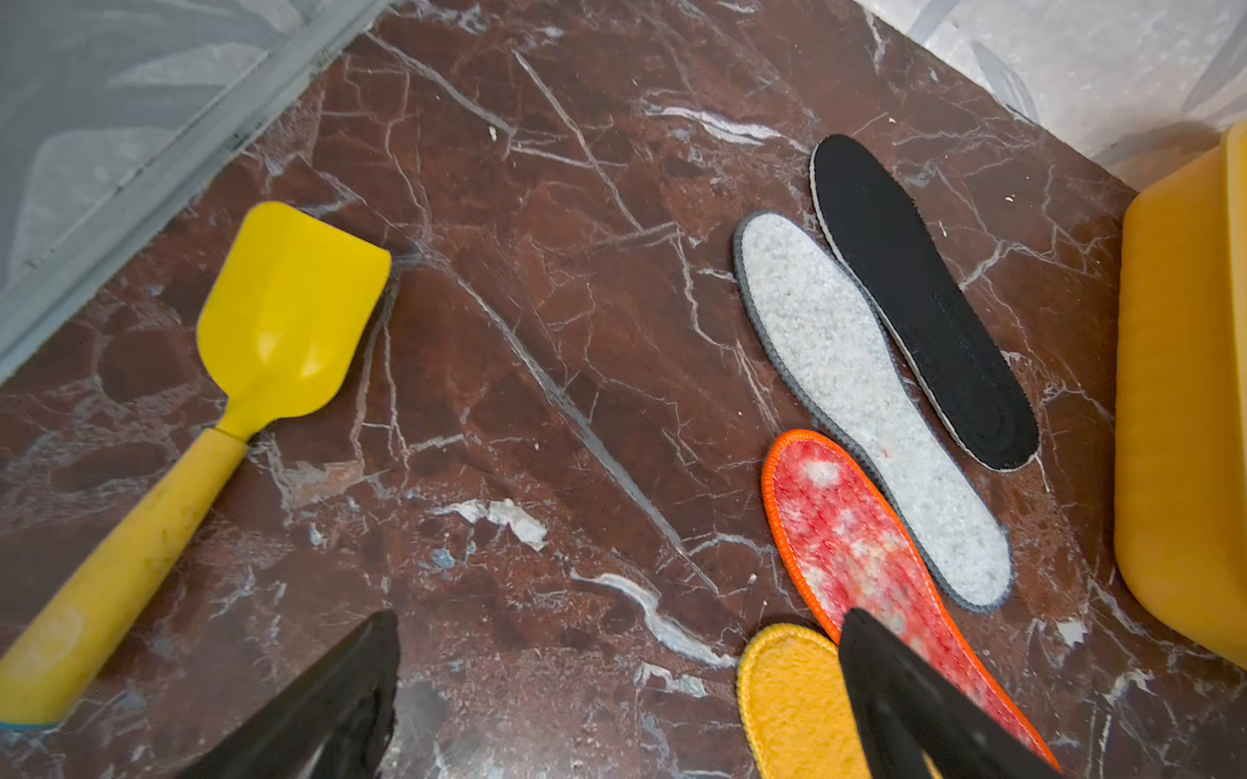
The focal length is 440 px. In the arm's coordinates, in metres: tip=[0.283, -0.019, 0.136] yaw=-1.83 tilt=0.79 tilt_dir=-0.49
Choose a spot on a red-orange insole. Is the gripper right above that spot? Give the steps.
Red-orange insole: at (846, 544)
Going straight down, the gripper lands at: (562, 575)
Offset right in the image: about 0.155 m
Offset up in the image: about 0.012 m
Image right, in the arm's axes = (cos(yaw), sin(yaw)) = (cos(-1.83), sin(-1.83)) = (-0.256, -0.967)
Image up, in the arm's axes = (-sin(yaw), cos(yaw)) = (0.967, -0.256)
Move = offset right * image right + offset up * image up = 0.155 * (-0.256, -0.967) + 0.012 * (0.967, -0.256) = (-0.028, -0.153) m
Target = tip + move = (0.283, -0.019) + (-0.028, -0.153) = (0.255, -0.172) m
Distance to move = sqrt((-0.028)^2 + (-0.153)^2) = 0.156 m
Lined up (within 0.02 m)? 0.156 >= 0.02, so no
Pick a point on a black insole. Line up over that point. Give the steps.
Black insole: at (868, 212)
Going straight down, the gripper lands at: (562, 575)
Offset right in the image: about 0.201 m
Offset up in the image: about 0.216 m
Image right, in the arm's axes = (cos(yaw), sin(yaw)) = (cos(-1.83), sin(-1.83)) = (-0.256, -0.967)
Image up, in the arm's axes = (-sin(yaw), cos(yaw)) = (0.967, -0.256)
Move = offset right * image right + offset up * image up = 0.201 * (-0.256, -0.967) + 0.216 * (0.967, -0.256) = (0.157, -0.250) m
Target = tip + move = (0.283, -0.019) + (0.157, -0.250) = (0.440, -0.269) m
Distance to move = sqrt(0.157^2 + (-0.250)^2) = 0.295 m
Already lined up (within 0.02 m)? 0.295 >= 0.02, so no
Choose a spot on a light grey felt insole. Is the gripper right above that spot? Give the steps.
Light grey felt insole: at (812, 312)
Going straight down, the gripper lands at: (562, 575)
Offset right in the image: about 0.149 m
Offset up in the image: about 0.141 m
Image right, in the arm's axes = (cos(yaw), sin(yaw)) = (cos(-1.83), sin(-1.83)) = (-0.256, -0.967)
Image up, in the arm's axes = (-sin(yaw), cos(yaw)) = (0.967, -0.256)
Move = offset right * image right + offset up * image up = 0.149 * (-0.256, -0.967) + 0.141 * (0.967, -0.256) = (0.098, -0.180) m
Target = tip + move = (0.283, -0.019) + (0.098, -0.180) = (0.381, -0.199) m
Distance to move = sqrt(0.098^2 + (-0.180)^2) = 0.205 m
Lined up (within 0.02 m)? 0.205 >= 0.02, so no
